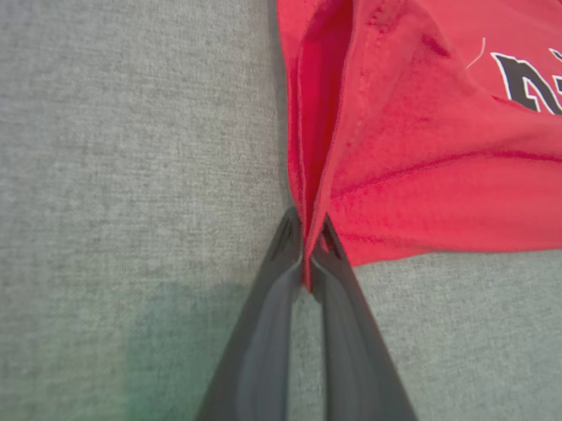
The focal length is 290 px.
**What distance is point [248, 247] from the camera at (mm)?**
Around 92 millimeters

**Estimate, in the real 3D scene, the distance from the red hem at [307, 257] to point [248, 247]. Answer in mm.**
Around 20 millimeters

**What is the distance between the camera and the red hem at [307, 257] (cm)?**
Around 8.3 centimeters

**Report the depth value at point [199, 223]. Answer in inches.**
Around 3.5 inches

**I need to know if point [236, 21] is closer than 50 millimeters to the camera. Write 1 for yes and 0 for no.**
0

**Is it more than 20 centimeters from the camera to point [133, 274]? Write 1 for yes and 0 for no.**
0

